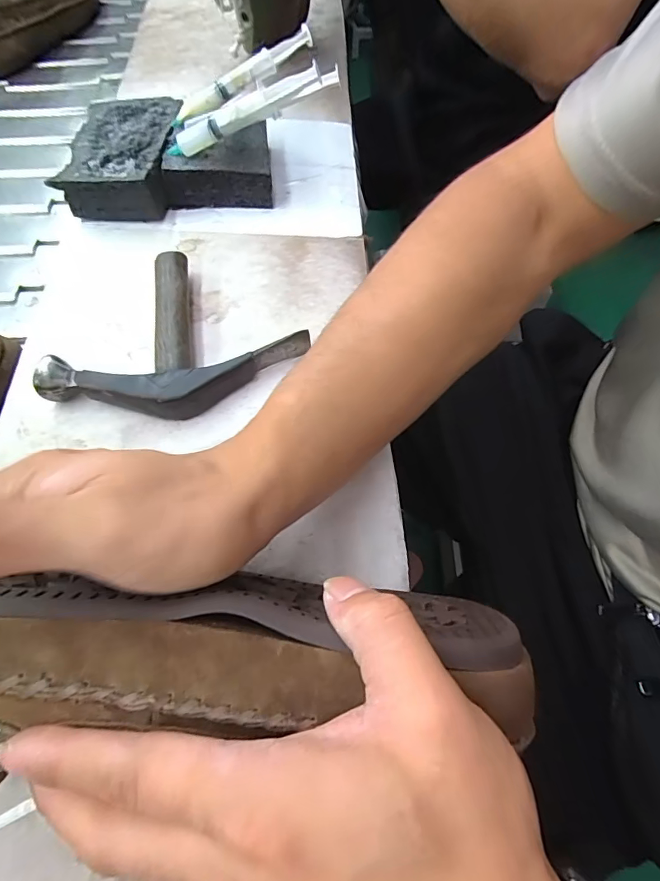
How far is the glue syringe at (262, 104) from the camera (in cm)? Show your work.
Endpoints: (165, 152), (336, 67)
True span ≈ 14.8 cm
Span in the image = sqrt((336 - 165)^2 + (152 - 67)^2) = 191 px
Focal length ≈ 450 px
Distance from the camera = focal length * true span / span in the image = 450 * 14.8 / 191 = 34.9 cm
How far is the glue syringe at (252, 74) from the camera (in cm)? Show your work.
Endpoints: (175, 122), (310, 34)
True span ≈ 13.8 cm
Span in the image = sqrt((310 - 175)^2 + (122 - 34)^2) = 161 px
Distance from the camera = focal length * true span / span in the image = 450 * 13.8 / 161 = 38.6 cm
